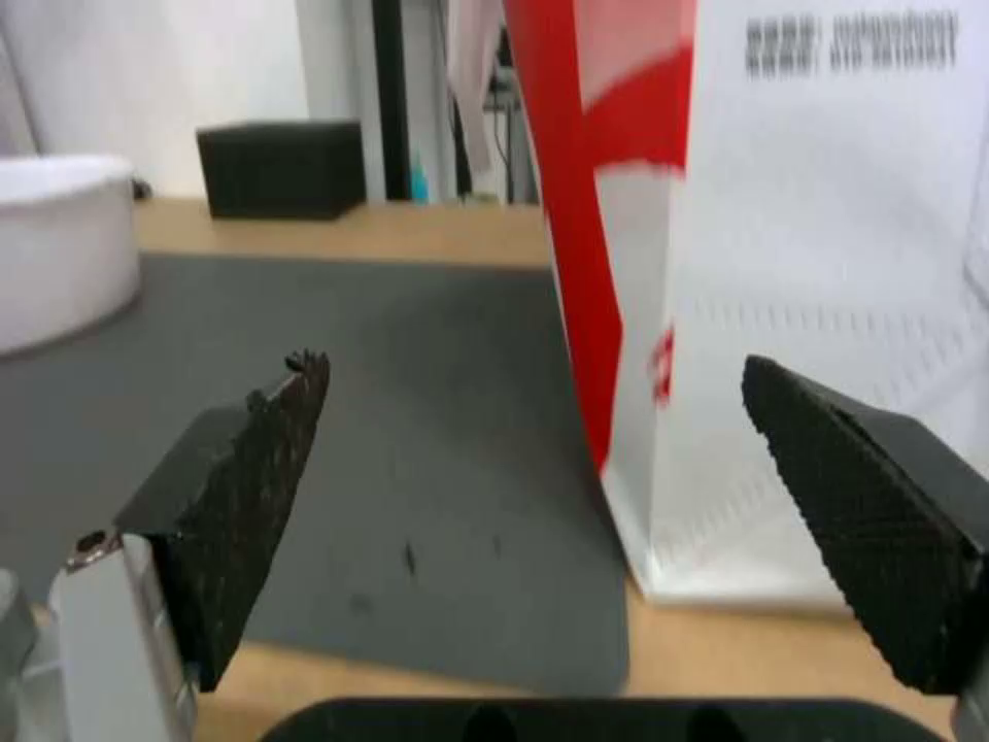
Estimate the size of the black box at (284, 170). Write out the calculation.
Actual size ≈ 23.1 cm
Edges: (203, 170), (363, 170)
Apparent size = 363 - 203 = 160 px
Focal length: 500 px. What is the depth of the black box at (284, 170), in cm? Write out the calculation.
Depth = focal length · actual size / apparent size = 500 · 23.1 / 160 = 72.2 cm
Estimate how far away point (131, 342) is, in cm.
43.9
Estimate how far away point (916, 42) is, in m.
0.15
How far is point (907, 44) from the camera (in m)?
0.15
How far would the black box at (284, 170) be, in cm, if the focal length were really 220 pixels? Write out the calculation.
Depth = focal length · actual size / apparent size = 220 · 23.1 / 160 = 31.8 cm
